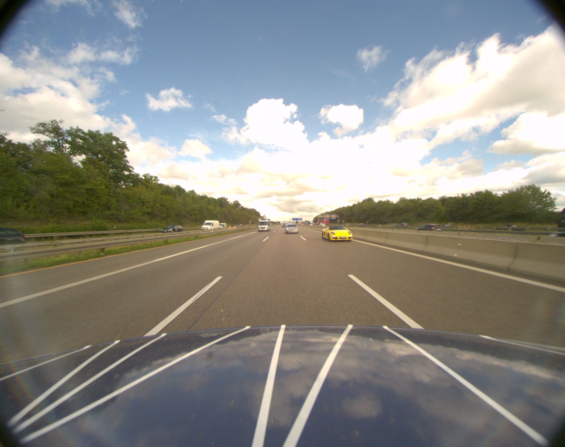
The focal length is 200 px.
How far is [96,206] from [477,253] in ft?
131

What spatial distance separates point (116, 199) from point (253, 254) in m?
33.7

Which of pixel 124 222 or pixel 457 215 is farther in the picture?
pixel 457 215

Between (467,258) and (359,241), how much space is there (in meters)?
8.96

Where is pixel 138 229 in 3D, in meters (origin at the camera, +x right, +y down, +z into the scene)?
(-23.53, 0.62, 32.16)

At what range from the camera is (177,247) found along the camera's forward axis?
50.5 feet

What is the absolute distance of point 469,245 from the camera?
7030 millimetres

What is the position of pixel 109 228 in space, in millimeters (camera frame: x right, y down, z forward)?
(-23648, 416, 27019)

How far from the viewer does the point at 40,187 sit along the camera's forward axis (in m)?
23.3

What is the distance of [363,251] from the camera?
10572 mm

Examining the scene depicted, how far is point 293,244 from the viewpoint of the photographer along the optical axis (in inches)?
577

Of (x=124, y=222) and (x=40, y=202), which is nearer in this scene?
(x=40, y=202)

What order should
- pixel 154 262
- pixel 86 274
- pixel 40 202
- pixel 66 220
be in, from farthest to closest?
pixel 66 220 → pixel 40 202 → pixel 154 262 → pixel 86 274

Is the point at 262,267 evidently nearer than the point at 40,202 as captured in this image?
Yes

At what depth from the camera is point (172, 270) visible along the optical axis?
24.3 feet

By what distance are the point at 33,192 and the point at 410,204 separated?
97.7m

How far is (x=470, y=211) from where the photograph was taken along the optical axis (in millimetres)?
51024

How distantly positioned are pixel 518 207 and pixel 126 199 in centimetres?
7761

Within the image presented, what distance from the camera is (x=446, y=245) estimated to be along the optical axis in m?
8.00

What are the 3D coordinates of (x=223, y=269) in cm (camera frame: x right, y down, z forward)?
(-224, 164, 741)

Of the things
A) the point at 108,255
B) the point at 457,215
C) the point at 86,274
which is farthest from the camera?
the point at 457,215

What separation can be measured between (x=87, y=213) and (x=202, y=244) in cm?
2357

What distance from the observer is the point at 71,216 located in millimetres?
24703
